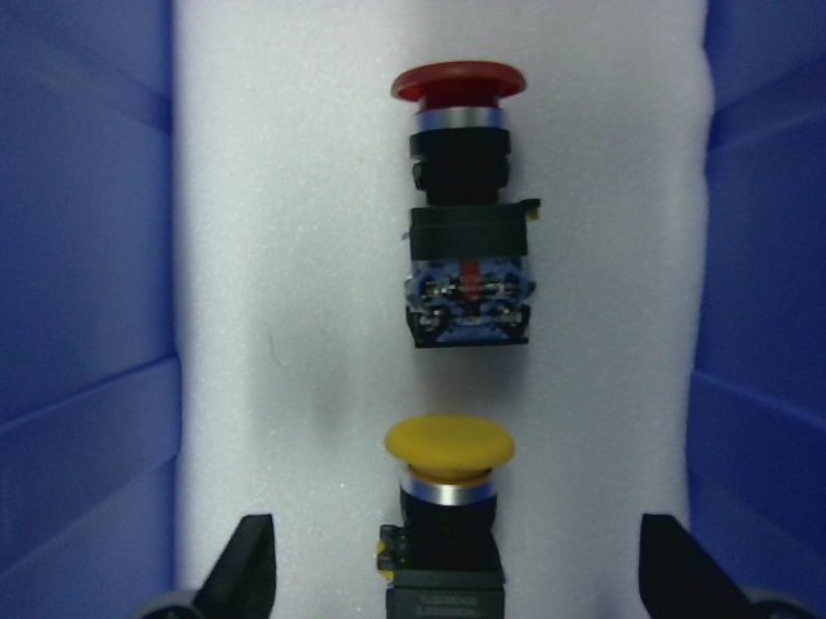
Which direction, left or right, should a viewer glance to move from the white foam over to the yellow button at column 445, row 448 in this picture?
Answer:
right
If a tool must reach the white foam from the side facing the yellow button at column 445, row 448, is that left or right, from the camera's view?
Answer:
right
